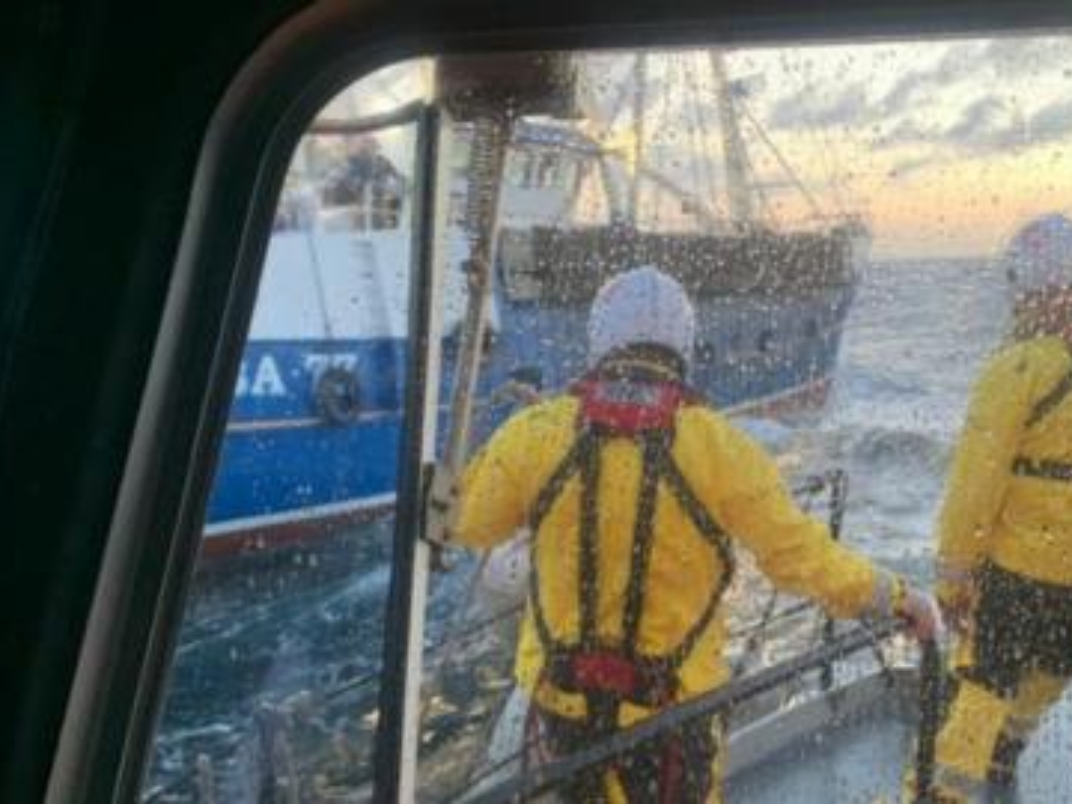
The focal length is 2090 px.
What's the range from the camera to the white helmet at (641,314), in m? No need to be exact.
4.45

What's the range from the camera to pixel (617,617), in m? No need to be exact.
5.84

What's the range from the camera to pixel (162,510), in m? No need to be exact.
4.21

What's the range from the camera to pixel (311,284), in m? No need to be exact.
4.38

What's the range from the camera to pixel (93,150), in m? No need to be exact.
4.14

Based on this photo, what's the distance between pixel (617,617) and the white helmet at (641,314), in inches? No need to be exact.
63

